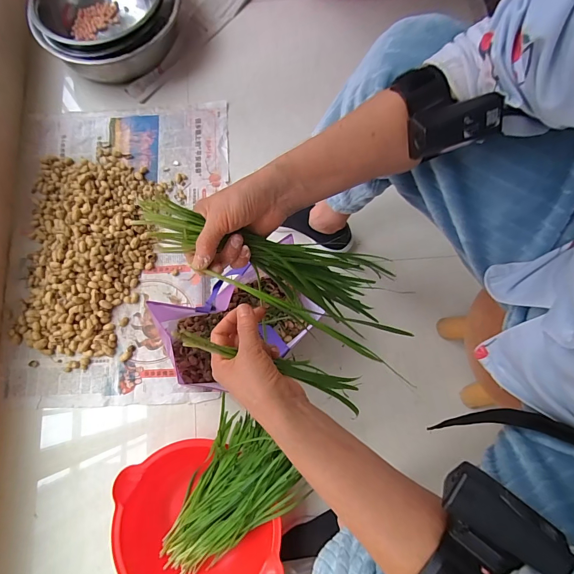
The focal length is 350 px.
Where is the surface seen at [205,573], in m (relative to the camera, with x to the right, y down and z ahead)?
(-0.157, 0.544, 0.613)

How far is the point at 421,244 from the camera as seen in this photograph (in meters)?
0.870

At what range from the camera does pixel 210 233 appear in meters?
0.326

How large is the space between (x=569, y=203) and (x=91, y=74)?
1.046 m

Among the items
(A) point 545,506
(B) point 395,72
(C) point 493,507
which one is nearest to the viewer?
(C) point 493,507

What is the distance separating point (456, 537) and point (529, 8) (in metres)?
0.364

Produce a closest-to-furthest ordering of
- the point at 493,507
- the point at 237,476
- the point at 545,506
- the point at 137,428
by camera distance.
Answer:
the point at 493,507 → the point at 545,506 → the point at 237,476 → the point at 137,428

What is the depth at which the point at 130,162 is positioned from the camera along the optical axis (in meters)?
0.858

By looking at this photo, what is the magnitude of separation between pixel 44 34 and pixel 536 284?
1091mm

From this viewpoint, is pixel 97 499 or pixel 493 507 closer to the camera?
pixel 493 507

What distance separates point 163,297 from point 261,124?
1.732ft

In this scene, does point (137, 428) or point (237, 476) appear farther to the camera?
point (137, 428)

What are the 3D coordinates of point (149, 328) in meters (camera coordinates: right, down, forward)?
(-0.319, 0.098, 0.754)

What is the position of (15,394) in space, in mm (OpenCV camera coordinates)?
(-607, 241, 688)

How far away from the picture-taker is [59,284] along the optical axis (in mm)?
722

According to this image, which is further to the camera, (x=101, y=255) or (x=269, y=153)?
(x=269, y=153)

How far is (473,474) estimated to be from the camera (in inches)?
9.75

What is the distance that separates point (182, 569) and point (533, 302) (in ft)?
2.372

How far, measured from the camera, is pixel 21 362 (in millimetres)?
707

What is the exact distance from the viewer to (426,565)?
233 mm

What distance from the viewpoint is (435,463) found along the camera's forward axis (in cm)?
68.8

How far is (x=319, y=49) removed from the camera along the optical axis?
1.007 m

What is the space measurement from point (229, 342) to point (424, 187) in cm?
29.8
